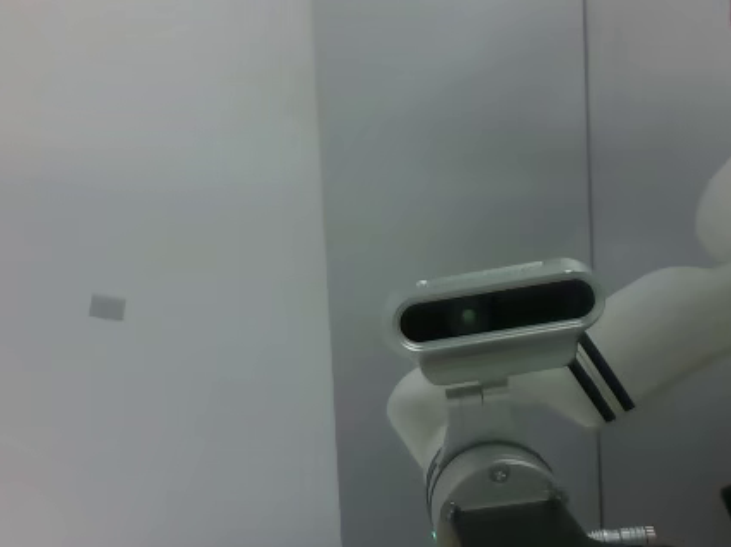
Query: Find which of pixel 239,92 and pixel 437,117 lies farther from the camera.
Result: pixel 437,117
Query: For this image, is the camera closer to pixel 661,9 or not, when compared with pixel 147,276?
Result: No.
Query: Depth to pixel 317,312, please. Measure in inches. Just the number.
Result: 37.4
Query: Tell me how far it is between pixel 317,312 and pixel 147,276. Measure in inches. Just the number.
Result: 6.2
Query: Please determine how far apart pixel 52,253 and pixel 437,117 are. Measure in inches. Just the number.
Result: 29.3
